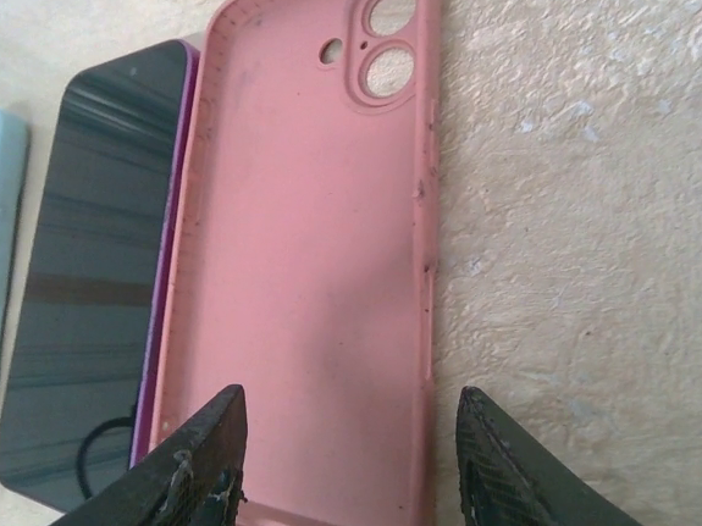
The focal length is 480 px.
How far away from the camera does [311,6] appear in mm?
139

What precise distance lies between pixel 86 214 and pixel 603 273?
155 millimetres

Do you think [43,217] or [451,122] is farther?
[43,217]

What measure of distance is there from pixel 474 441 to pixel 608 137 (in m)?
0.065

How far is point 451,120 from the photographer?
11.3 centimetres

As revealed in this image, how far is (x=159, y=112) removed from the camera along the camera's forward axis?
0.496ft

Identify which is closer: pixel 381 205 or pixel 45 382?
pixel 381 205

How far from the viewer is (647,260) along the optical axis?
3.49 inches

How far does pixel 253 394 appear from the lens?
124mm

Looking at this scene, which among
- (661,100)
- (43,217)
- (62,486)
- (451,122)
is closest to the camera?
(661,100)

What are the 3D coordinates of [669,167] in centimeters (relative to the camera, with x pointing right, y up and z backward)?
(6.0, 1.8, -9.0)

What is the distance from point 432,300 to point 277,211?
0.051 meters

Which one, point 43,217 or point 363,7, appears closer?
point 363,7

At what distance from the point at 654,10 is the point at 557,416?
0.084 metres

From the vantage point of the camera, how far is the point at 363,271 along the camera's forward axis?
11.6cm

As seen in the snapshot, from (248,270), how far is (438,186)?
0.057 metres

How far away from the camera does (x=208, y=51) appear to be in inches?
5.77

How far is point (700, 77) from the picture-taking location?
9.0 centimetres

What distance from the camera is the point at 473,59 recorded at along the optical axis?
0.113 meters

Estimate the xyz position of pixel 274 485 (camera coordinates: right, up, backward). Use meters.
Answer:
(-0.018, -0.053, -0.116)

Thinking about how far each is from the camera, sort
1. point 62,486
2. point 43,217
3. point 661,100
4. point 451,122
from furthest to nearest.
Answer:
1. point 43,217
2. point 62,486
3. point 451,122
4. point 661,100

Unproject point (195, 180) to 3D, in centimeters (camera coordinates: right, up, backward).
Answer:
(-4.6, 2.5, -14.2)

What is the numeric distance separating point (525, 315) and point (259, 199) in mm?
77
